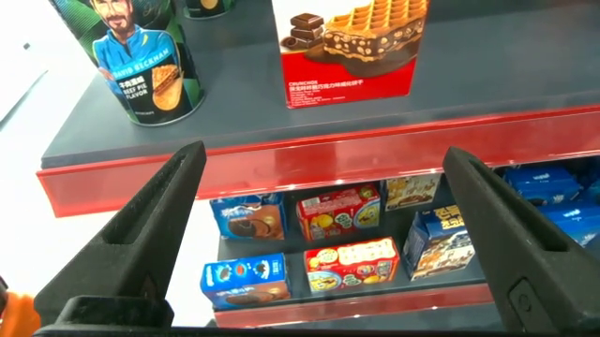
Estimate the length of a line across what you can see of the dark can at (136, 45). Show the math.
Physical size ≈ 6.3 cm
Opposite edges: (100, 70), (177, 19)
Size in pixels = sqrt((177 - 100)^2 + (70 - 19)^2) = 92 px
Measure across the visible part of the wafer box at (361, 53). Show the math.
Physical size ≈ 9.3 cm
Opposite edges: (280, 53), (416, 53)
Size in pixels = 416 - 280 = 136 px
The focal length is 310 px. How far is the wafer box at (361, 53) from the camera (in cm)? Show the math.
Distance = focal length * physical size / size in pixels = 310 * 9.3 / 136 = 21.2 cm
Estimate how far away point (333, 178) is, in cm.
23.1
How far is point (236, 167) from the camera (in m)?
0.225
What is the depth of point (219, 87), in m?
0.265
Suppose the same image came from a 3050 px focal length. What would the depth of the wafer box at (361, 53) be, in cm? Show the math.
Distance = focal length * physical size / size in pixels = 3050 * 9.3 / 136 = 208.6 cm
